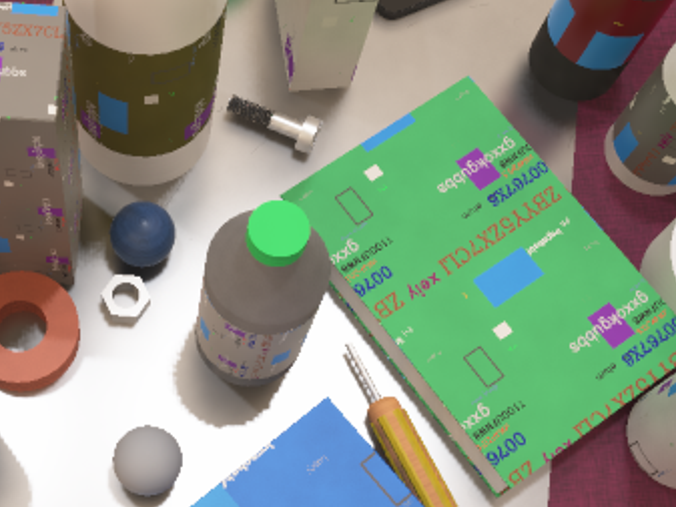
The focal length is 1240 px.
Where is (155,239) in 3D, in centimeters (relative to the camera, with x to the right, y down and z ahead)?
(-10.7, -0.9, 72.2)

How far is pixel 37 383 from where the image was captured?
0.702m

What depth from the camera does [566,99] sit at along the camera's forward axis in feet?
2.762

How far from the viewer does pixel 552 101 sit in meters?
0.840

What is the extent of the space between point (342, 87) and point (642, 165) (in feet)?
0.637

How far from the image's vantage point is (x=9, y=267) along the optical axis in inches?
28.14

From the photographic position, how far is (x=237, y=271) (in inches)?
24.38

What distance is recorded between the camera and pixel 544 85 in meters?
0.841

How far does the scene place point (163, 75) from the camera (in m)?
0.653

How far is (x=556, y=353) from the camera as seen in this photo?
2.434 feet

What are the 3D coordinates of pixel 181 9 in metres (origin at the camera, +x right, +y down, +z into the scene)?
(-0.076, -0.119, 0.602)

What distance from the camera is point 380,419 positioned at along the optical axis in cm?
71.8

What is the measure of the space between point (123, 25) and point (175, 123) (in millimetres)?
109

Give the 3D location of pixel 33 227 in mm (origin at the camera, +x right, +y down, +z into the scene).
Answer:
(-165, -15, 660)
